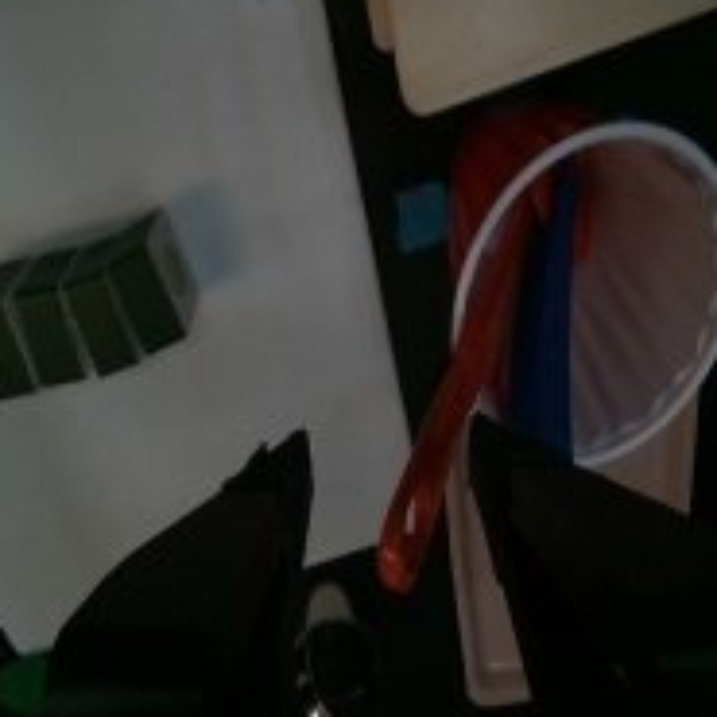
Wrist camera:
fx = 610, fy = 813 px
the surface at x=211, y=246 depth (m)	0.287
depth reading for the surface at x=366, y=416 (m)	0.330
the surface at x=478, y=536 depth (m)	0.370
depth to the surface at x=133, y=602 (m)	0.079
farther from lens, the surface at x=656, y=366 or the surface at x=606, y=133	surface at x=656, y=366
the surface at x=218, y=350 camera distance (m)	0.307
Euclidean the surface at x=478, y=536–the surface at x=133, y=602 (m)	0.315
